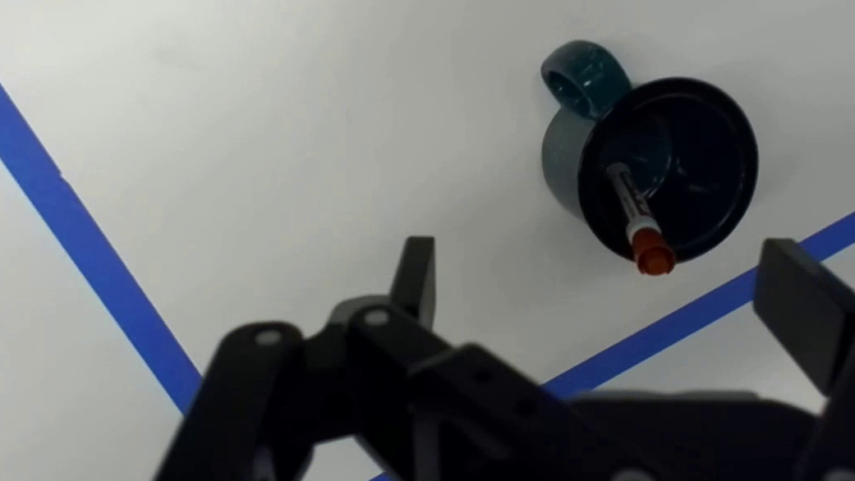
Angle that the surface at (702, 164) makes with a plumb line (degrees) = 7 deg
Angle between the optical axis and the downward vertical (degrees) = 18 deg
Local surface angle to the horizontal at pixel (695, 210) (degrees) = 84 deg
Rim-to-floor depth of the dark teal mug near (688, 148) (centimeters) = 7.8cm
